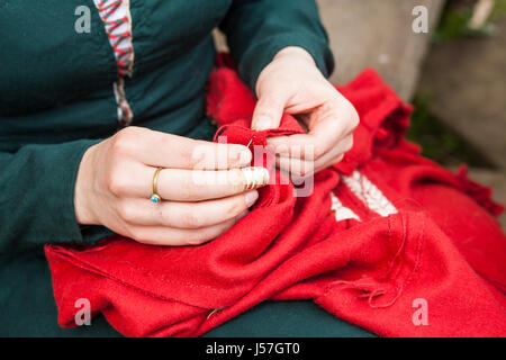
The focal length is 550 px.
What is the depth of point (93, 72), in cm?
36.8
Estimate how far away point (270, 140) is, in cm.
35.4
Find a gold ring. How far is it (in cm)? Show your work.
Position in the image: (155, 191)
Edges: (154, 203), (157, 168)
Apparent size = √((157 − 154)² + (203 − 168)²) = 35 px
True size ≈ 2.0 cm
Depth = focal length × true size ÷ apparent size = 550 × 2.0 ÷ 35 = 31.4 cm
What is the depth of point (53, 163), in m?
0.343
